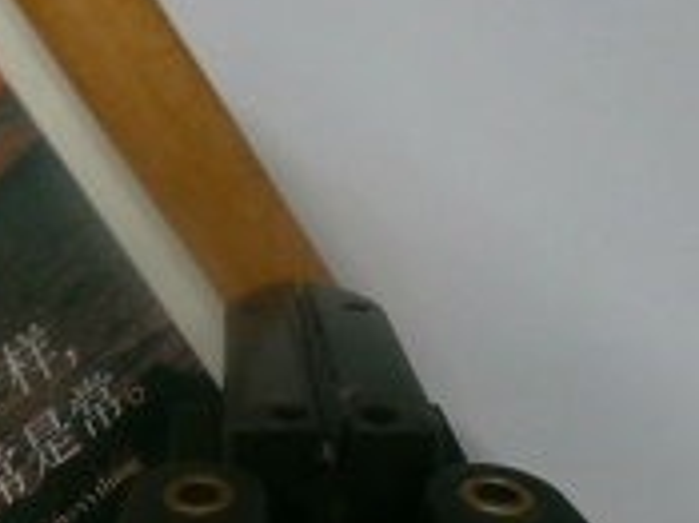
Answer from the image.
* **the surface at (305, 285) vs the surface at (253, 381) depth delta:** 3.4 centimeters.
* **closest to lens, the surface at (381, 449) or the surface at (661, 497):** The surface at (381, 449).
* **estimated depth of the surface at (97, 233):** 13.0 centimeters.
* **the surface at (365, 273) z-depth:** 15.5 centimeters.
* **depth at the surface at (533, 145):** 17.7 centimeters.
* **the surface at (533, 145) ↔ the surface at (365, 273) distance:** 4.6 centimeters.
